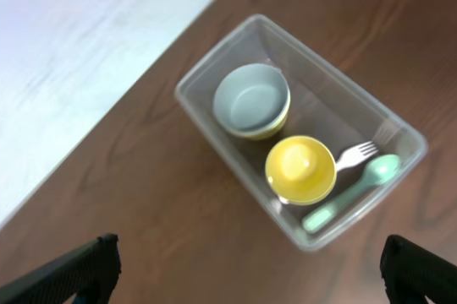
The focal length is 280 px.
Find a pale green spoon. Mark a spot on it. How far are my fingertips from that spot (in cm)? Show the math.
Where the fingertips would meet: at (243, 249), depth ≈ 9.5 cm
Pale green spoon: at (381, 171), depth ≈ 37.6 cm
Forward = object depth - fingertip depth = 37.6 - 9.5 = 28.1 cm
Right of the fingertips ≈ 18.6 cm
Down from the fingertips ≈ -0.7 cm
Distance = sqrt(forward^2 + right^2 + down^2) = sqrt(28.1^2 + 18.6^2 + (-0.7)^2) = 33.7 cm
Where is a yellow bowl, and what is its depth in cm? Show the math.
Pixel: (300, 164)
Opposite edges: (266, 170), (335, 170)
Size in the image = 335 - 266 = 69 px
True size ≈ 9.2 cm
Distance from the camera = focal length * true size / size in the image = 280 * 9.2 / 69 = 37.3 cm
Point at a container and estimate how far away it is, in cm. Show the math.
Pixel: (338, 115)
Opposite edges: (220, 41), (374, 206)
Size in the image = sqrt((374 - 220)^2 + (206 - 41)^2) = 226 px
True size ≈ 34.5 cm
Distance from the camera = focal length * true size / size in the image = 280 * 34.5 / 226 = 42.7 cm
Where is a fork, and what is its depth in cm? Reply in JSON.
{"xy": [355, 155], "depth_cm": 41.6}
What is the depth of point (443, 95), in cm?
40.9
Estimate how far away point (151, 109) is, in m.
0.573
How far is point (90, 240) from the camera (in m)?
0.529
